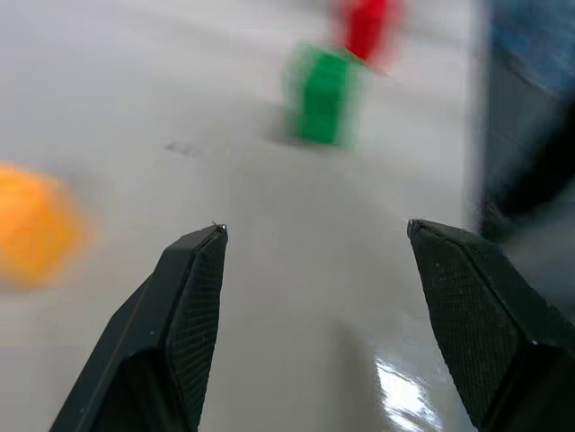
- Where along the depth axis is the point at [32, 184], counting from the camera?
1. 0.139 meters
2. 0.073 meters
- 1. 0.139 meters
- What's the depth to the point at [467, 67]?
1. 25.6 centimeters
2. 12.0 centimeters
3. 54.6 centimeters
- 1. 25.6 centimeters
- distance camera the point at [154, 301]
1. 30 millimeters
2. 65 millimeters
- 2. 65 millimeters
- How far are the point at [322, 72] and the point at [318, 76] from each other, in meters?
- 0.004 meters
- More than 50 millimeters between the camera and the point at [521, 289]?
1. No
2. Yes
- 2. Yes
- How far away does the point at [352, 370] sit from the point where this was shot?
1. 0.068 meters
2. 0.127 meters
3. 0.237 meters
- 2. 0.127 meters
